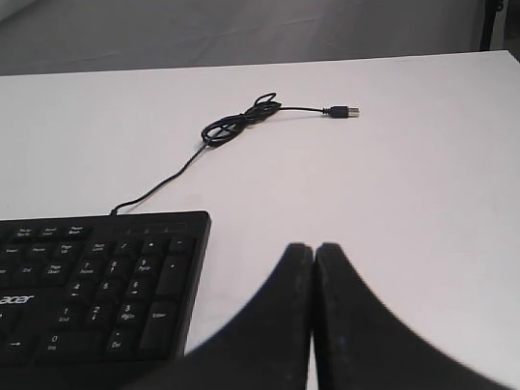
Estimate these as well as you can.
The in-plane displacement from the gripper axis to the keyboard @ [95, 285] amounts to 14 centimetres to the left and 11 centimetres down.
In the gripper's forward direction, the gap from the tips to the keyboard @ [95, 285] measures 17 centimetres.
